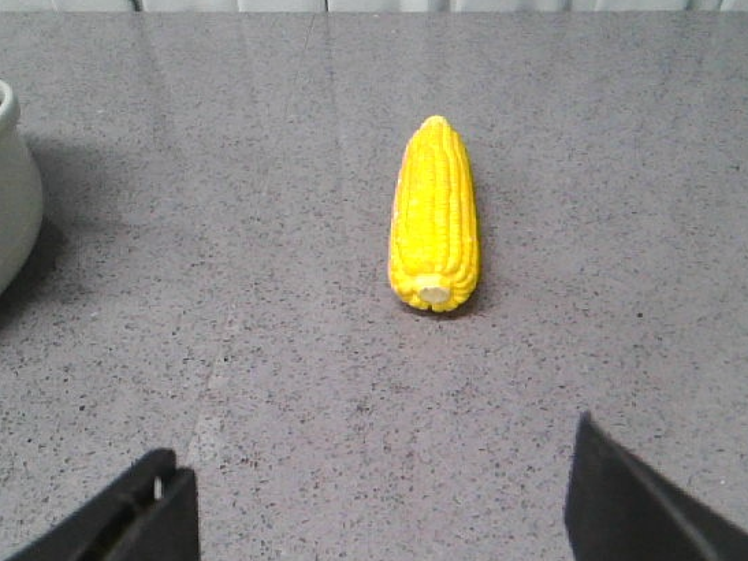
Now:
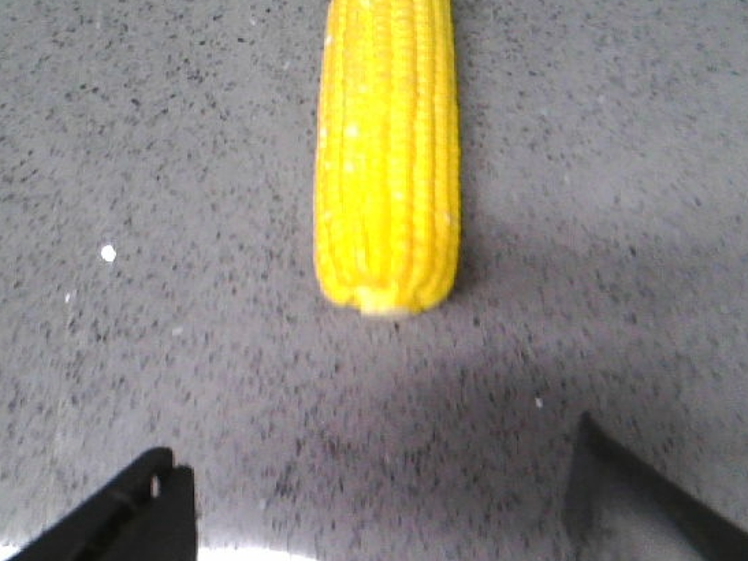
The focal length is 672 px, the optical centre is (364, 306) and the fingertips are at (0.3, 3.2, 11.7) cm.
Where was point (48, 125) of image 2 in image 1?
[229, 233]
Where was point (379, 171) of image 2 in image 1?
[429, 215]
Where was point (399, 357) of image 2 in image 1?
[442, 342]
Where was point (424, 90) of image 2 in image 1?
[455, 189]
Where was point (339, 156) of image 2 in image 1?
[406, 214]
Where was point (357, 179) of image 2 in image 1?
[416, 219]
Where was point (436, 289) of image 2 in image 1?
[465, 278]
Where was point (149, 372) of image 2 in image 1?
[277, 345]
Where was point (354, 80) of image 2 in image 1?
[415, 184]
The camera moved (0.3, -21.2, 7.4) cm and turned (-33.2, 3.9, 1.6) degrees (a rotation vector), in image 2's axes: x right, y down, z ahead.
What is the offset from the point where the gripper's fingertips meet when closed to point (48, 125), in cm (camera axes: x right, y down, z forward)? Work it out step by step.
Match in image 1: (229, 233)
Lens distortion: small
Without the rotation = (229, 233) rotated by (33.2, -3.9, -1.6) degrees = (124, -246)
Shift in y = -246 - 125 = -371 px
Pixels from centre = -246 - 306 = -552 px
Depth = (focal length * move down - pixels from centre * move ahead) / shift = (672 * (-21.2) - (-552) * 7.4) / (-371) = (-14246.4 - (-4084.8)) / (-371) = -10161.6 / (-371) = 27.4 cm
Right of the camera = (x - centre x) * depth / focal length = (48 - 364) * 27.4 / 672 = -12.9 cm
Down from the camera = (y - centre y) * depth / focal length = (125 - 306) * 27.4 / 672 = -7.4 cm
Offset = (right, down, depth) - fingertips = (-12.9, -7.4, 27.4) - (0.3, 3.2, 11.7) = (-13.2, -10.6, 15.7) cm
Between the fingers? no
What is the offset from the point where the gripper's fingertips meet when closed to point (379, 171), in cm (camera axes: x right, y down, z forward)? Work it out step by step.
Match in image 1: (429, 215)
Lens distortion: small
Without the rotation = (429, 215) rotated by (33.2, -3.9, -1.6) degrees = (385, -276)
Shift in y = -276 - 171 = -447 px
Pixels from centre = -276 - 306 = -582 px
Depth = (focal length * move down - pixels from centre * move ahead) / shift = (672 * (-21.2) - (-582) * 7.4) / (-447) = (-14246.4 - (-4306.8)) / (-447) = -9939.6 / (-447) = 22.2 cm
Right of the camera = (x - centre x) * depth / focal length = (379 - 364) * 22.2 / 672 = 0.5 cm
Down from the camera = (y - centre y) * depth / focal length = (171 - 306) * 22.2 / 672 = -4.5 cm
Offset = (right, down, depth) - fingertips = (0.5, -4.5, 22.2) - (0.3, 3.2, 11.7) = (0.2, -7.7, 10.5) cm
Between the fingers? no
